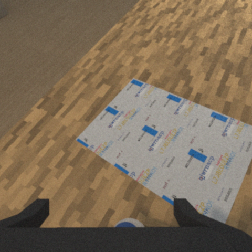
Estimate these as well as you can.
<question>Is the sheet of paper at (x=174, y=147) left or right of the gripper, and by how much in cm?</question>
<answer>right: 10.3 cm</answer>
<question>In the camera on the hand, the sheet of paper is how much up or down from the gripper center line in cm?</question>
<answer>up: 1.3 cm</answer>
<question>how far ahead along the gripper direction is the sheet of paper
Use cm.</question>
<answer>20.3 cm</answer>
